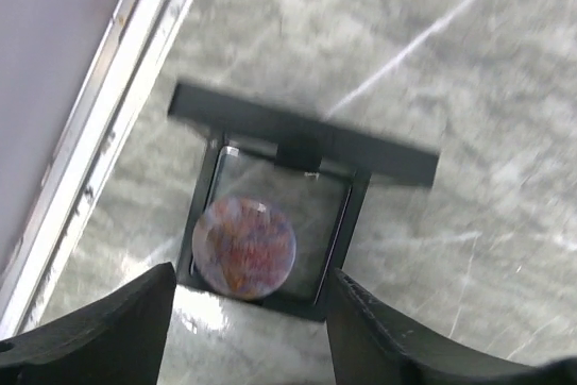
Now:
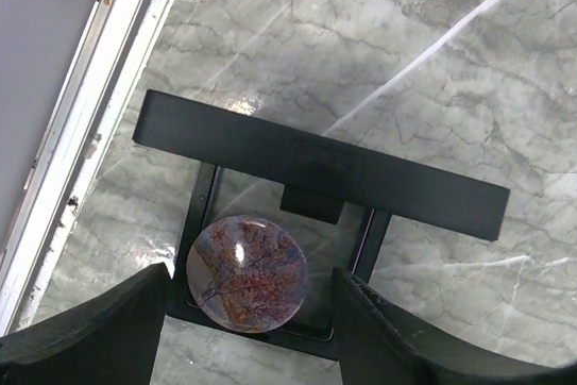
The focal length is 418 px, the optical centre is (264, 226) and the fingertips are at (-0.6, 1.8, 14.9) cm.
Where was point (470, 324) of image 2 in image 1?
[434, 293]
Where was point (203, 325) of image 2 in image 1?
[205, 292]
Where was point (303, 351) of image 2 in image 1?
[292, 315]
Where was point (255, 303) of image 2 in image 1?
[250, 271]
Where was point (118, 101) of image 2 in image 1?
[132, 103]
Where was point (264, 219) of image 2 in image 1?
[258, 199]
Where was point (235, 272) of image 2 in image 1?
[234, 243]
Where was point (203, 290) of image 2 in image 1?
[206, 261]
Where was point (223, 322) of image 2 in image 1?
[223, 289]
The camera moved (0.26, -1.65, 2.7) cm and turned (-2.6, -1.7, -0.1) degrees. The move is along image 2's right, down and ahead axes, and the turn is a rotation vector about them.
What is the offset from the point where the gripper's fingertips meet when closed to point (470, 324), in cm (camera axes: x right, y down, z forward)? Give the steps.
Same point in image 1: (434, 293)
Lens distortion: small
Corrected for the turn = (434, 293) rotated by (2.6, 1.7, 0.1) degrees = (447, 275)
Disparity in y = 275 - 324 = -49 px
Pixels from centre = 275 - 226 = 49 px
Depth = (focal length * move down - pixels from centre * move ahead) / disparity = (418 * (-1.65) - 49 * 2.7) / (-49) = (-689.7 - 132.3) / (-49) = -822 / (-49) = 16.8 cm
Right of the camera = (x - centre x) * depth / focal length = (470 - 264) * 16.8 / 418 = 8.3 cm
Down from the camera = (y - centre y) * depth / focal length = (324 - 226) * 16.8 / 418 = 3.9 cm
From the fingertips = (right, down, depth) - fingertips = (8.3, 3.9, 16.8) - (-0.6, 1.8, 14.9) = (8.9, 2.1, 1.9) cm
Would closing now pinch that exact spot? no
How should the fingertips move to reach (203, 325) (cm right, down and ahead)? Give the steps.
Same point in image 1: (205, 292)
Lens distortion: small
Corrected for the turn = (205, 292) rotated by (2.6, 1.7, 0.1) degrees = (218, 272)
Disparity in y = 272 - 325 = -53 px
Pixels from centre = 272 - 226 = 46 px
Depth = (focal length * move down - pixels from centre * move ahead) / disparity = (418 * (-1.65) - 46 * 2.7) / (-53) = (-689.7 - 124.2) / (-53) = -813.9 / (-53) = 15.4 cm
Right of the camera = (x - centre x) * depth / focal length = (203 - 264) * 15.4 / 418 = -2.2 cm
Down from the camera = (y - centre y) * depth / focal length = (325 - 226) * 15.4 / 418 = 3.6 cm
From the fingertips = (right, down, depth) - fingertips = (-2.2, 3.6, 15.4) - (-0.6, 1.8, 14.9) = (-1.6, 1.8, 0.5) cm
Would closing now pinch that exact spot? maybe
